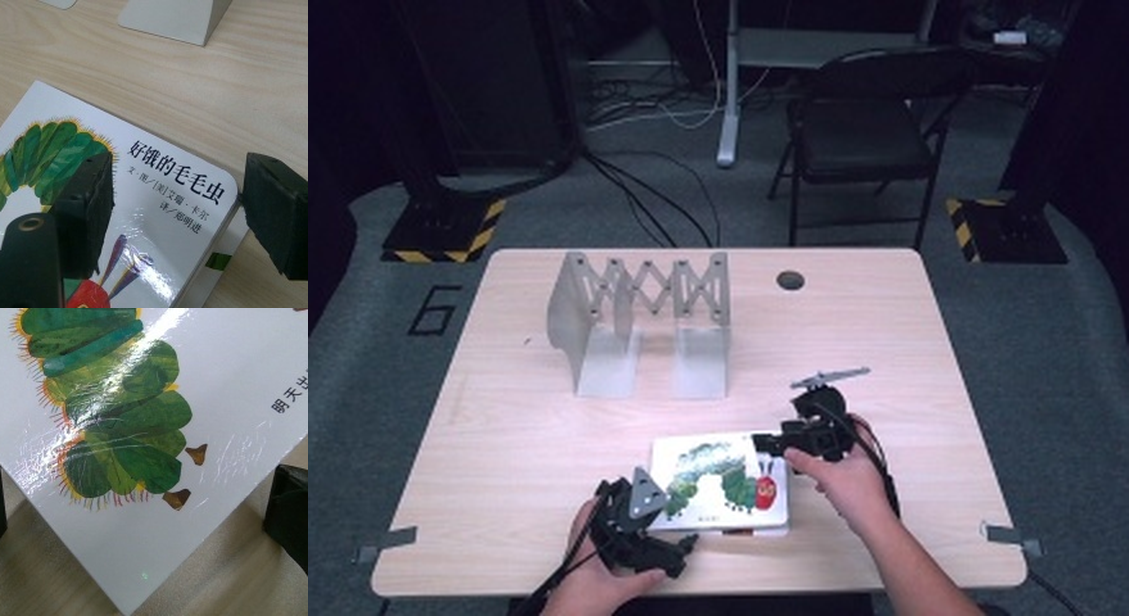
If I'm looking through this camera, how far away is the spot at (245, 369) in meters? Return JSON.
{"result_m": 0.097}
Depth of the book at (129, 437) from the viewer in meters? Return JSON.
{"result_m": 0.090}
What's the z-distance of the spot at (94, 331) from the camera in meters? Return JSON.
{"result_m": 0.100}
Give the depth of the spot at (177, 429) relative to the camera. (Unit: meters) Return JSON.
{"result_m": 0.091}
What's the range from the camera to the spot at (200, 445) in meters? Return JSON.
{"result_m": 0.090}
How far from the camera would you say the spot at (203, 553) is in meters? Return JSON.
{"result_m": 0.098}
